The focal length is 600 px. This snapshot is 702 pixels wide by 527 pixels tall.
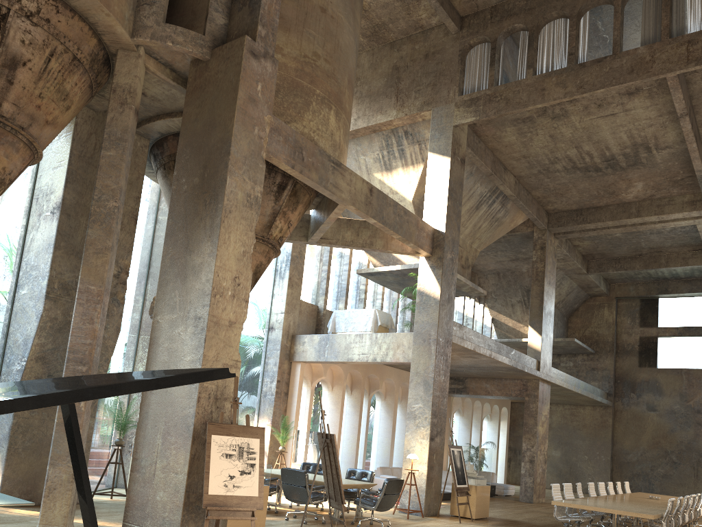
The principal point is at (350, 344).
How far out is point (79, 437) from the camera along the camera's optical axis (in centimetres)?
70

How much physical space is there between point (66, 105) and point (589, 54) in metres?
16.1

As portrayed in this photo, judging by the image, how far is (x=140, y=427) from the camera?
7579 mm

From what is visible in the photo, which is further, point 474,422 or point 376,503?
point 474,422

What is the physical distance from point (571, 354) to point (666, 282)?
4961 millimetres

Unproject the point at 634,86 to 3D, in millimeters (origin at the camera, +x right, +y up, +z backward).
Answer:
(5981, 5458, -12710)

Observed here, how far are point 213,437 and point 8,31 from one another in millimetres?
5251

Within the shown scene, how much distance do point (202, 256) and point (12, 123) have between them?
2.84m

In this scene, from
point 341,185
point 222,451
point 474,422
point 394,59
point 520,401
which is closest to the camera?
point 222,451

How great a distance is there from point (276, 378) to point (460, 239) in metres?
7.22

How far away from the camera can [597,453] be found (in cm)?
2629

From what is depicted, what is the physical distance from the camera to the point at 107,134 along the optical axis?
790 cm

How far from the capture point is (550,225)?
19.8 m

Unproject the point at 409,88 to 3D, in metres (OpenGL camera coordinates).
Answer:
(1.44, 6.32, -14.83)

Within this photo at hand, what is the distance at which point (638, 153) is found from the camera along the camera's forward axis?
15.5 metres

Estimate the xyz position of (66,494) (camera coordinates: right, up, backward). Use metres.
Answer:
(-3.42, -1.80, -7.26)

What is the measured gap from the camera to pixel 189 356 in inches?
286

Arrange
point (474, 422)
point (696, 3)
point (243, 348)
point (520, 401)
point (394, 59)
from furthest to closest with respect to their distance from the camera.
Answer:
point (243, 348) → point (520, 401) → point (474, 422) → point (394, 59) → point (696, 3)

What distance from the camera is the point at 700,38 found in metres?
11.1

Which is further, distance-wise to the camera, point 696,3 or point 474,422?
point 474,422

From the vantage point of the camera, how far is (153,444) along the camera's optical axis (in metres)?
7.38

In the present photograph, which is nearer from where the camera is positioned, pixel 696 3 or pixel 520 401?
pixel 696 3

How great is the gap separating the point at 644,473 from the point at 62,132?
24.7 metres
